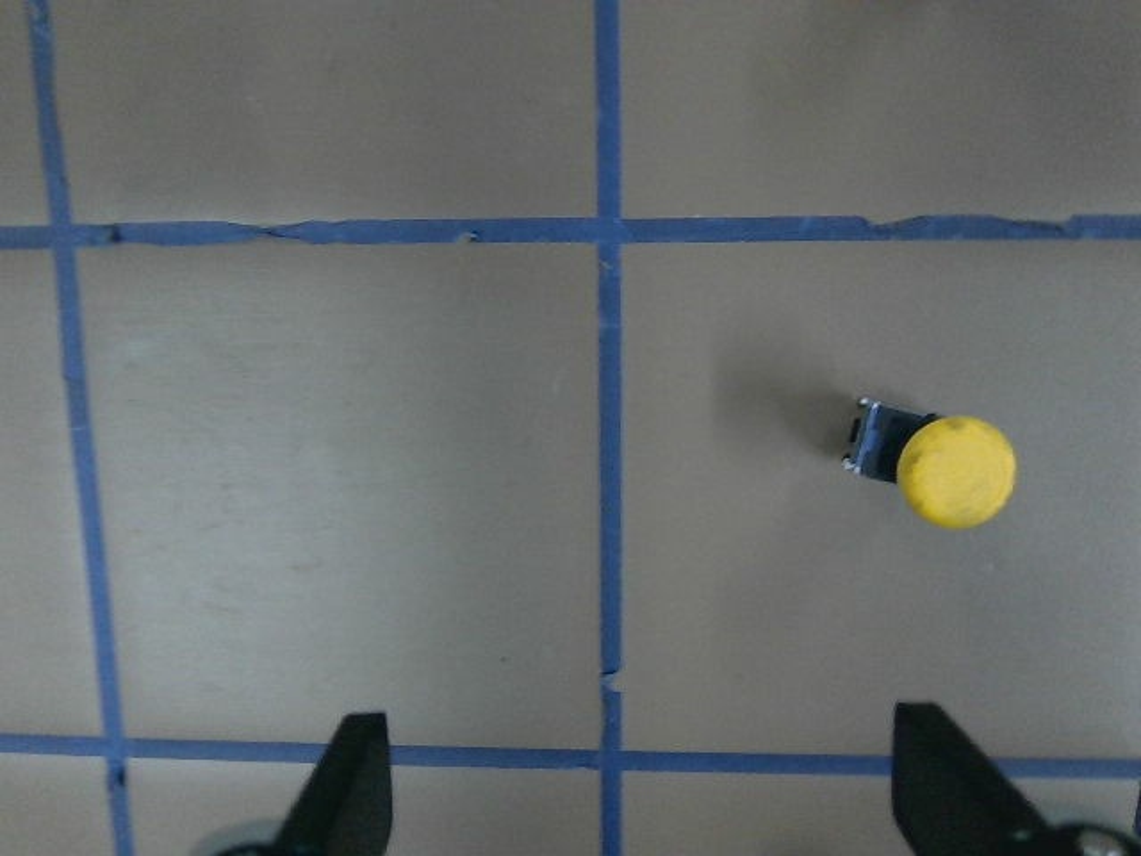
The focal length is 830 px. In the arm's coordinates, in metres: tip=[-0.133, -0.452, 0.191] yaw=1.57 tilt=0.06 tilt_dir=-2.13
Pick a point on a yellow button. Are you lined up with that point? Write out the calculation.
Yellow button: at (956, 468)
Spot straight below the gripper: (628, 521)
Offset right in the picture ≈ 0.110 m
Offset up in the picture ≈ 0.032 m
Picture right, in the arm's axes = (cos(yaw), sin(yaw)) = (cos(1.57), sin(1.57)) = (0.001, 1.000)
Picture up, in the arm's axes = (-sin(yaw), cos(yaw)) = (-1.000, 0.001)
Move = offset right × picture right + offset up × picture up = 0.110 × (0.001, 1.000) + 0.032 × (-1.000, 0.001) = (-0.032, 0.110) m
Goal = tip + move = (-0.133, -0.452) + (-0.032, 0.110) = (-0.165, -0.342) m
Length of the move = √((-0.032)² + 0.110²) = 0.115 m
Lined up (within 0.02 m)? 0.115 ≥ 0.02, so no
